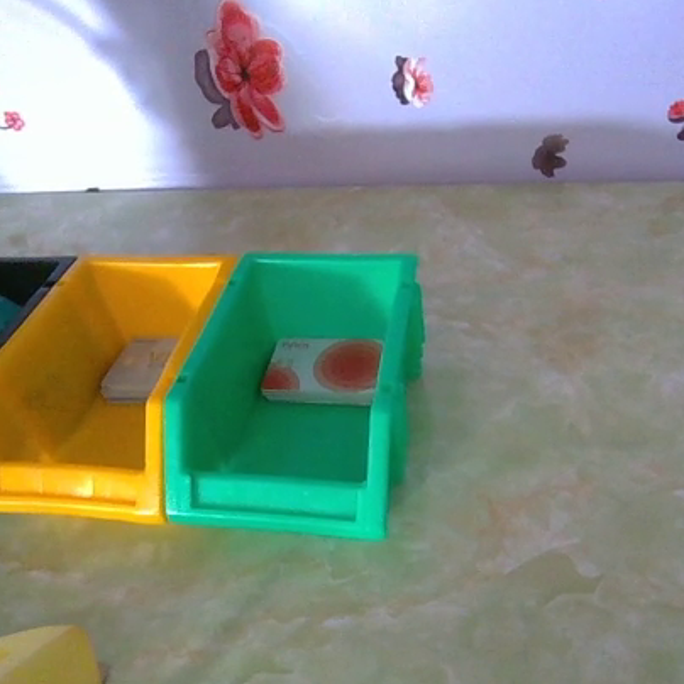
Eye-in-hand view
- Would a person facing the camera need to reach to their right to get the small tan card at [136, 369]?
= yes
- Seen from the camera, would moving leftward make the gripper's sideways miss of the small tan card at [136, 369] worse?
= no
